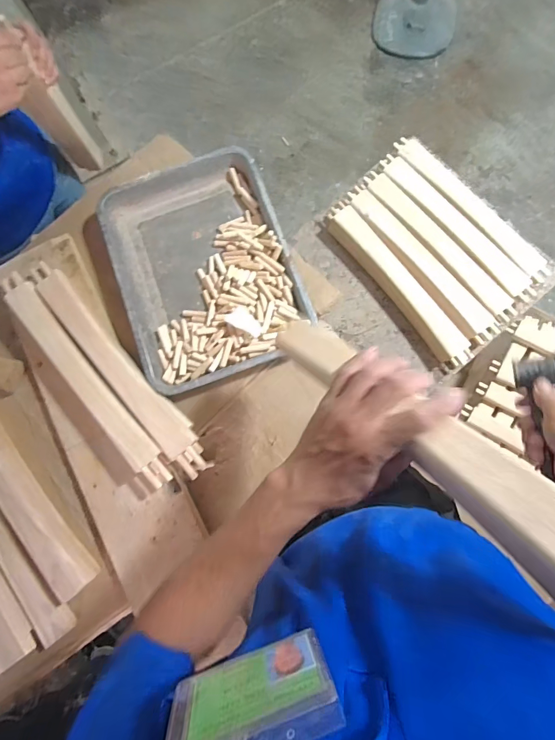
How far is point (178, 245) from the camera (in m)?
0.645
